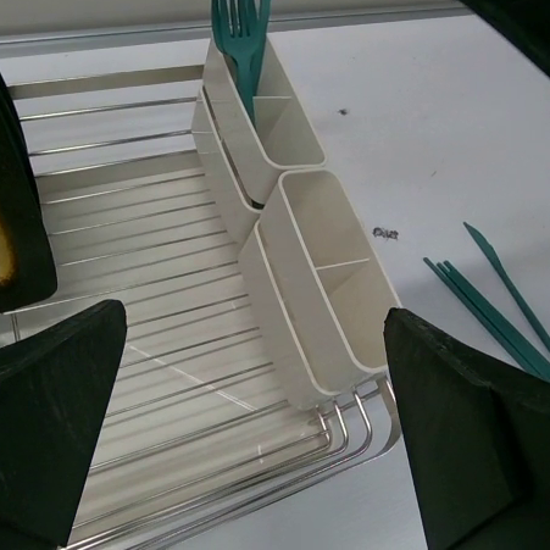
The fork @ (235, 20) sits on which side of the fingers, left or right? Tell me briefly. Hmm, left.
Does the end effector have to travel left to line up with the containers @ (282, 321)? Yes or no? no
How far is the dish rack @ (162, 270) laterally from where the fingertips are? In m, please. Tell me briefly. Roughly 0.090 meters to the left.
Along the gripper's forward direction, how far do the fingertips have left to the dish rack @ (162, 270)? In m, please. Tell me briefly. About 0.174 meters, forward only.
